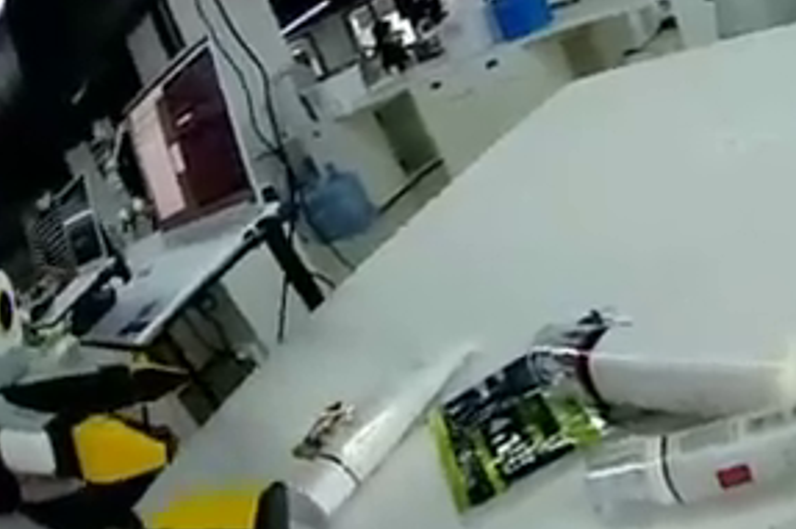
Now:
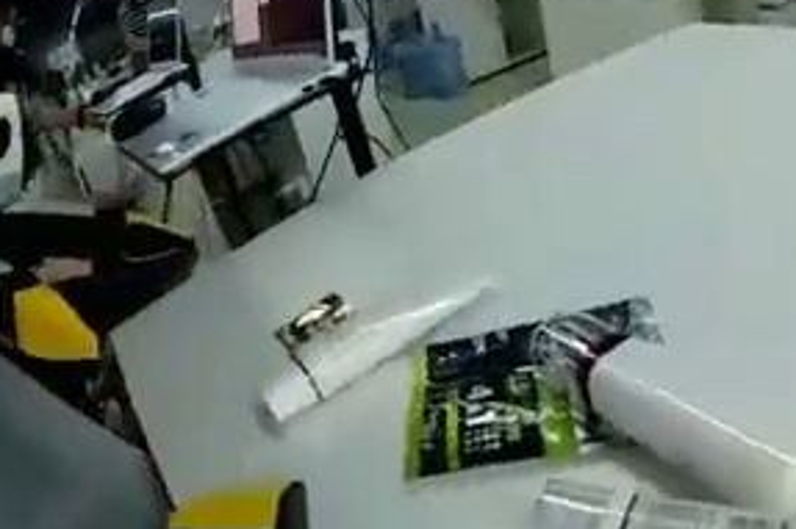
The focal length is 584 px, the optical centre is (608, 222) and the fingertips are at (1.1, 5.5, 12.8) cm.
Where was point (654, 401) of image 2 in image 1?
[649, 366]
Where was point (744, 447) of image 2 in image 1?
[738, 370]
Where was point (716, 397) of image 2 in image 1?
[698, 346]
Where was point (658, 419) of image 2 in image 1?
[659, 378]
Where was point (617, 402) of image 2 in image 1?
[619, 382]
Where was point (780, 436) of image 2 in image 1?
[765, 349]
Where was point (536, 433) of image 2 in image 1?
[561, 438]
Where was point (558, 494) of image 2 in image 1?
[600, 467]
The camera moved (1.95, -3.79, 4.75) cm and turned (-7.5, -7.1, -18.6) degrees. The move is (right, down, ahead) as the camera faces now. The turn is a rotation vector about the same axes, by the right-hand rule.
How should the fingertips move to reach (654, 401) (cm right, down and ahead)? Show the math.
In image 1: (649, 366)
Lens distortion: small
Without the rotation = (649, 366) rotated by (7.5, 7.1, 18.6) degrees = (684, 306)
Parallax in y = 306 − 401 = -95 px
Pixels from centre = 306 − 222 = 84 px
Depth = (focal length × move down − pixels from centre × move ahead) ÷ parallax = (584 × (-3.79) − 84 × 4.75) ÷ (-95) = (-2213.36 − 399) ÷ (-95) = -2612.36 ÷ (-95) = 27.5 cm
Right of the camera ≈ 2.3 cm
Down from the camera ≈ 8.8 cm
From the fingertips = (right, down, depth) − fingertips = (2.3, 8.8, 27.5) − (1.1, 5.5, 12.8) = (1.2, 3.3, 14.7) cm
Between the fingers? no
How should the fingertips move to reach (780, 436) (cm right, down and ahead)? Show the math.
In image 1: (765, 349)
Lens distortion: too large to triangulate
Estimated depth ≈ 24.0 cm
Right of the camera ≈ 7.7 cm
Down from the camera ≈ 9.6 cm
From the fingertips = (right, down, depth) − fingertips = (7.7, 9.6, 24.0) − (1.1, 5.5, 12.8) = (6.6, 4.1, 11.2) cm
Between the fingers? no
